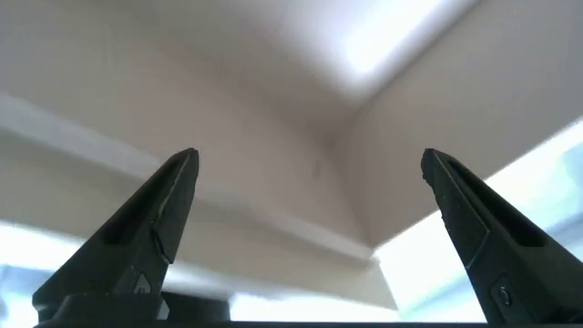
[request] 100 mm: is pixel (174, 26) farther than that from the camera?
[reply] yes
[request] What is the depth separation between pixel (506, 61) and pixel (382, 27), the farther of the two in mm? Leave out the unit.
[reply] 53
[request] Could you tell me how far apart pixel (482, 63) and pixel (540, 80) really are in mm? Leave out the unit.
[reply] 41
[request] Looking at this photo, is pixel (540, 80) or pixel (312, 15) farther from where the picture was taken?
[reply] pixel (312, 15)
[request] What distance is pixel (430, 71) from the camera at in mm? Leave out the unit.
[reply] 252
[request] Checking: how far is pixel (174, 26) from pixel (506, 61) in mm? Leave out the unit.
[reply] 241
